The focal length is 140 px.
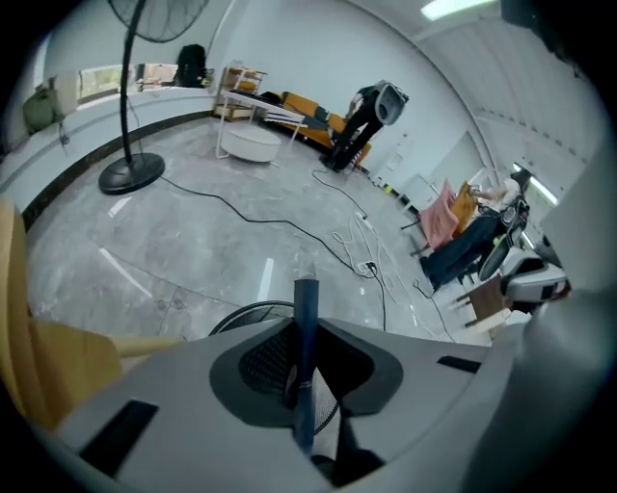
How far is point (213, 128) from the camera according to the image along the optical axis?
3.716 feet

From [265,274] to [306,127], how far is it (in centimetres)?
223.4

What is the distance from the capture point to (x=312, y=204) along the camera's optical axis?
1.012 meters

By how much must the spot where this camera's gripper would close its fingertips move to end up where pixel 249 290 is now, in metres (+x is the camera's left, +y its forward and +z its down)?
(0.209, 0.373, 0.098)

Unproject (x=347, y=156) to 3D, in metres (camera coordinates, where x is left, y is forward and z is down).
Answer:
(-0.541, 1.712, -1.205)

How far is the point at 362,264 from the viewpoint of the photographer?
0.828 meters

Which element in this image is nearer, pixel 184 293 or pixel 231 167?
pixel 184 293

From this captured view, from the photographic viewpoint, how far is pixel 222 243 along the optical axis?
0.534 m

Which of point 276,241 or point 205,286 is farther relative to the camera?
point 276,241

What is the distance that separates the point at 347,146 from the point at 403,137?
1507mm

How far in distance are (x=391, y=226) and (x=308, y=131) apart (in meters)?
1.807

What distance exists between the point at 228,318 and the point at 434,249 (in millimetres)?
1875

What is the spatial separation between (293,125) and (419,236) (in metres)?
2.706

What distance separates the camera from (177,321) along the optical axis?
318 millimetres

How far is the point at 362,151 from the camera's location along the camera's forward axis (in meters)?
2.086

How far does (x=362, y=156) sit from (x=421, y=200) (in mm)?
1992

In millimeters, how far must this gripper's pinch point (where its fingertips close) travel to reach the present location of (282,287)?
464

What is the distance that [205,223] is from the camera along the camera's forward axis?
544 millimetres

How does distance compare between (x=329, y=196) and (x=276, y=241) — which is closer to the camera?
(x=276, y=241)

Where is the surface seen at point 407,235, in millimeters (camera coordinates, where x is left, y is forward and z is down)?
(-1370, 1758, -164)

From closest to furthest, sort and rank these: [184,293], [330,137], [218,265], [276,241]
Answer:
[184,293] < [218,265] < [276,241] < [330,137]

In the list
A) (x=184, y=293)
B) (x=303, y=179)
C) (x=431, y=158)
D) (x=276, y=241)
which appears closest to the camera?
(x=184, y=293)

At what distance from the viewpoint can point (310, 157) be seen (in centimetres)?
172.1

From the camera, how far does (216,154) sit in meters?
0.825

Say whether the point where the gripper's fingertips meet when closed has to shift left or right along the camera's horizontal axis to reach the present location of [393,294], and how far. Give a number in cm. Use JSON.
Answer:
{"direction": "right", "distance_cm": 57.0}

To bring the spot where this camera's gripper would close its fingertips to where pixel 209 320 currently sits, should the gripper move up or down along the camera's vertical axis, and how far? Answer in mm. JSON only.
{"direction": "down", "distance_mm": 168}

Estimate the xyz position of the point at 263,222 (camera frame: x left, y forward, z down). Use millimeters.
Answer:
(211, 699, -121)
